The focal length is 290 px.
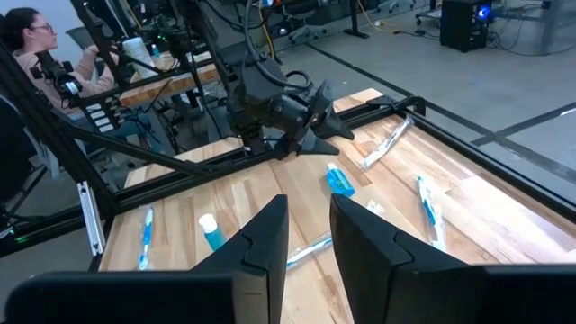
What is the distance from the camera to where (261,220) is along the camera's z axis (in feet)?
0.27

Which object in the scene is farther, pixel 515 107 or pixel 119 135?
pixel 515 107

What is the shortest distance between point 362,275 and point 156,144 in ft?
6.50

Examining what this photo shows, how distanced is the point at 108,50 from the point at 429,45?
342.0 centimetres

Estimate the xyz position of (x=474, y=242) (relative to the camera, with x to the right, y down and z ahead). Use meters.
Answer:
(0.268, 0.118, 0.415)

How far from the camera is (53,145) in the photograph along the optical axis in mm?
551

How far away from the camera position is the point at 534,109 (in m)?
2.05

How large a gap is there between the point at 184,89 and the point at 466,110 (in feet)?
6.68

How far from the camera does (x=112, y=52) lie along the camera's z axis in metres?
1.55

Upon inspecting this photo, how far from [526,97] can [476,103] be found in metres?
0.33

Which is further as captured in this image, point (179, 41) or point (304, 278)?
point (179, 41)

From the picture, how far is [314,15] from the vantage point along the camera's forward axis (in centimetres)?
492.5

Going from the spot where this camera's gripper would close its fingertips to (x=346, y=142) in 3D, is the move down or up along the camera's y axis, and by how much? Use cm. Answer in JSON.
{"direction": "up", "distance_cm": 5.8}

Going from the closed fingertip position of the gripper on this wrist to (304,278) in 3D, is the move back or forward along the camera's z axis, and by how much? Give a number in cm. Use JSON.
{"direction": "forward", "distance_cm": 32.2}

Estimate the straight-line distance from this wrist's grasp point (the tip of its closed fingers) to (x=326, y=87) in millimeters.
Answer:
367

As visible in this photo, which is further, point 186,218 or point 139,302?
point 186,218

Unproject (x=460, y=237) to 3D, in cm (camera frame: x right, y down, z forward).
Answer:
(25.5, 11.4, 42.8)

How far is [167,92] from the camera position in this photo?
1.53 m

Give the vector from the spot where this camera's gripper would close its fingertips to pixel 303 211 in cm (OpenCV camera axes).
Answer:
(2.2, 7.7, 43.6)

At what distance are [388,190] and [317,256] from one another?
0.614ft

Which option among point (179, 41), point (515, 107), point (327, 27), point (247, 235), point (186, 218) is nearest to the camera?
point (247, 235)

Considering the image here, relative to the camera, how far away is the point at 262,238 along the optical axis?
0.07 metres

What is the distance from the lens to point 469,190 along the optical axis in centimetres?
49.4

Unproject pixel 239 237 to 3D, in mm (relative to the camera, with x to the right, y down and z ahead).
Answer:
(-11, 19, 72)

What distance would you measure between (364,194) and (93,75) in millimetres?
1707

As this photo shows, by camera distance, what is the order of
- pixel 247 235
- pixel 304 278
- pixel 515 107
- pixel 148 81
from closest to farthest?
1. pixel 247 235
2. pixel 304 278
3. pixel 148 81
4. pixel 515 107

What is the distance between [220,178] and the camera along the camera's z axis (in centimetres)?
69.5
